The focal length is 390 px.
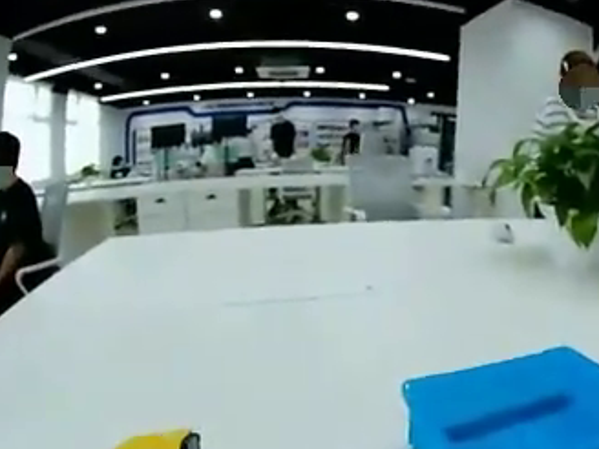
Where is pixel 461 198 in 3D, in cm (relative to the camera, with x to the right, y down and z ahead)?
(131.2, -23.0, 295.4)

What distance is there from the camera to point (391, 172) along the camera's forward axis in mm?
2351

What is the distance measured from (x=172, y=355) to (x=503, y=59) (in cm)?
321.7

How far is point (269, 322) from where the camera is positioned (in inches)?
19.77

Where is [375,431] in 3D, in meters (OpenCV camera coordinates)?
(0.053, 0.166, 0.274)

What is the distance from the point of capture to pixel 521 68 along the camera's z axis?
2482mm

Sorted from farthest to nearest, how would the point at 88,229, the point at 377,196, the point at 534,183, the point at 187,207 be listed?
the point at 88,229 → the point at 187,207 → the point at 377,196 → the point at 534,183

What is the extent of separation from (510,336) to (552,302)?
0.502ft

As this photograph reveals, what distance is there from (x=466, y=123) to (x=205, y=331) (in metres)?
3.378

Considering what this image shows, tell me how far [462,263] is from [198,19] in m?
4.374

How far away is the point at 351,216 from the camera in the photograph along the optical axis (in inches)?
83.17

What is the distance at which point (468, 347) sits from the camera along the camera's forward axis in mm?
389

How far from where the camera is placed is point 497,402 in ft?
0.849

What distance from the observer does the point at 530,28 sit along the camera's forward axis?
2.436 m

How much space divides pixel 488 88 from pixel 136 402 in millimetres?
3351

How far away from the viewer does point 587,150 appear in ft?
1.815

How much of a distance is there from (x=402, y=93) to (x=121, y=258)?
183.91 inches

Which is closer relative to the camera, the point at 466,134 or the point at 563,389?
the point at 563,389

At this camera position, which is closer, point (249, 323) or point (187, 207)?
point (249, 323)

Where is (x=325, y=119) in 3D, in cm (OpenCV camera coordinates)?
(30.5, -139.9, 503.7)

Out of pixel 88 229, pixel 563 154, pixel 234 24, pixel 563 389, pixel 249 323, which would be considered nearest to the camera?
pixel 563 389

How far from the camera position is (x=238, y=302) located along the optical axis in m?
0.574

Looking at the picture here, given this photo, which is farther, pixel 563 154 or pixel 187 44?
pixel 187 44
